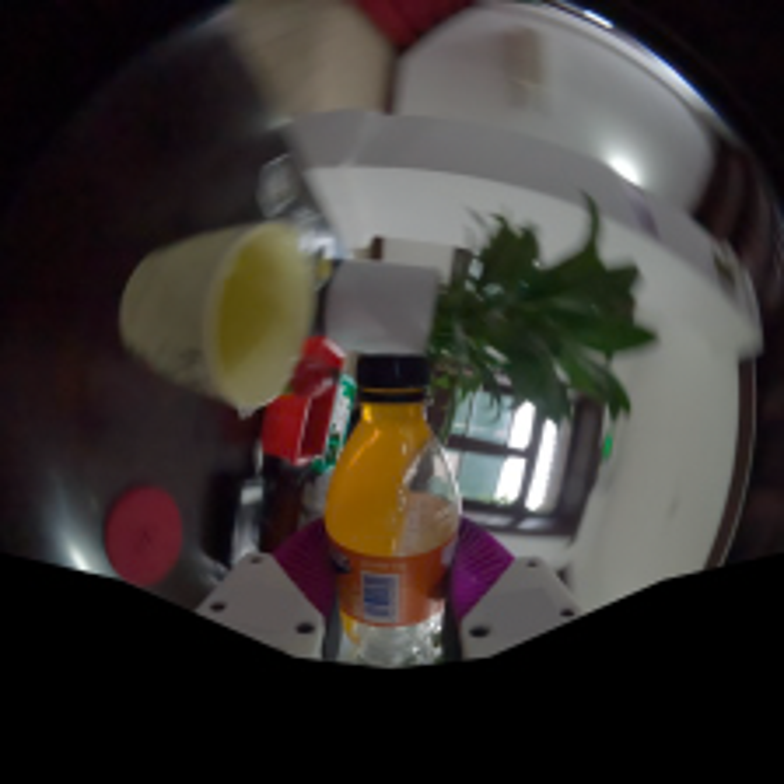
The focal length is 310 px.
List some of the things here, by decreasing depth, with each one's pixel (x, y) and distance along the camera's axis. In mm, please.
- green potted plant: [516, 327], 382 mm
- red box: [295, 425], 315 mm
- pale yellow cup: [225, 316], 163 mm

